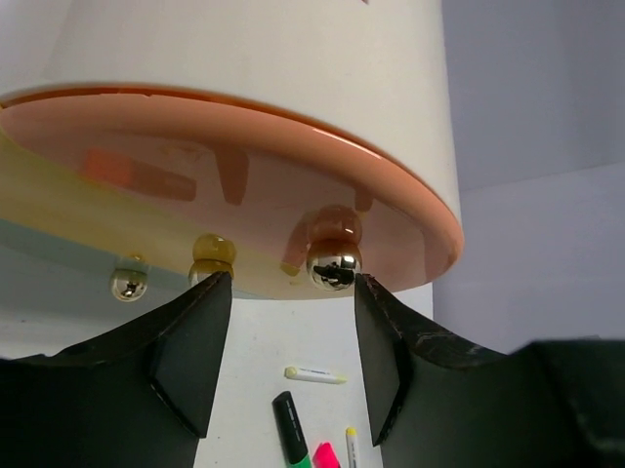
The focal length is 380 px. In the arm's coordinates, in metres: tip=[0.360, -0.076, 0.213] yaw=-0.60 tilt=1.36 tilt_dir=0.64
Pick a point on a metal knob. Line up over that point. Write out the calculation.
Metal knob: at (335, 260)
Going straight down, the gripper lands at: (55, 310)
Gap right in the picture ≈ 0.006 m
Gap up in the picture ≈ 0.007 m
Picture right, in the arm's axes = (cos(yaw), sin(yaw)) = (cos(-0.60), sin(-0.60)) = (0.825, -0.565)
Picture up, in the arm's axes = (-sin(yaw), cos(yaw)) = (0.565, 0.825)
Move = gap right * picture right + gap up * picture up = 0.006 * (0.825, -0.565) + 0.007 * (0.565, 0.825) = (0.009, 0.002) m
Goal = tip + move = (0.360, -0.076) + (0.009, 0.002) = (0.369, -0.074) m
Distance to move = sqrt(0.009^2 + 0.002^2) = 0.009 m
Lined up to begin with (within 0.02 m)? 0.009 < 0.02, so yes
